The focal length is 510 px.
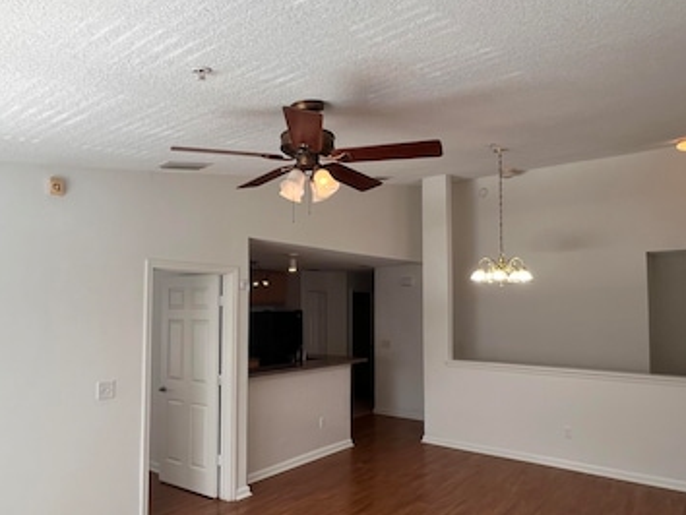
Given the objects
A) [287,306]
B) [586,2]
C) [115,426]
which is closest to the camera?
[586,2]

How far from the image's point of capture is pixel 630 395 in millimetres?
4923

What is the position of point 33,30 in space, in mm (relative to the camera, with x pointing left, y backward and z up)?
(1036, -1708, 752)

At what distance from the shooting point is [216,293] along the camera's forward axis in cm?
450

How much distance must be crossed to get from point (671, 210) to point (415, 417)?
416 centimetres

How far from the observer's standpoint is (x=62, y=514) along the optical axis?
10.7ft

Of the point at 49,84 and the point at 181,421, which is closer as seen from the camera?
the point at 49,84

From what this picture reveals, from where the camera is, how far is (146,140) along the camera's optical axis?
2995mm

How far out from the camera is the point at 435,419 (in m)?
6.10

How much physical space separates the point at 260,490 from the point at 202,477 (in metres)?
0.54

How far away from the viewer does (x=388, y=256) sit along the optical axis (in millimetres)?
6113

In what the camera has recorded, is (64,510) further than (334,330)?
No

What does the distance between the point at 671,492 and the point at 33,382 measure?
522cm

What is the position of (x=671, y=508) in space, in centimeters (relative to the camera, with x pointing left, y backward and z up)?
(-267, -419, -207)

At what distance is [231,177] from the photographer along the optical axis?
4.31 m

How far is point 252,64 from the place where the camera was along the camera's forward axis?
215 centimetres

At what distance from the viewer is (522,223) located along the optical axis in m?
6.37

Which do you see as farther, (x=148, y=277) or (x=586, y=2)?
(x=148, y=277)

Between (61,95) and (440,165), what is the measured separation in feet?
12.1

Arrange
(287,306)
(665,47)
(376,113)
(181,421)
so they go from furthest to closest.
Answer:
(287,306)
(181,421)
(376,113)
(665,47)

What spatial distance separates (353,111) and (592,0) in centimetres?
127

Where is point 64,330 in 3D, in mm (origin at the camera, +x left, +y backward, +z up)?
(1876, -3339, -499)

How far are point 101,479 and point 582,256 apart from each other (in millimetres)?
5285
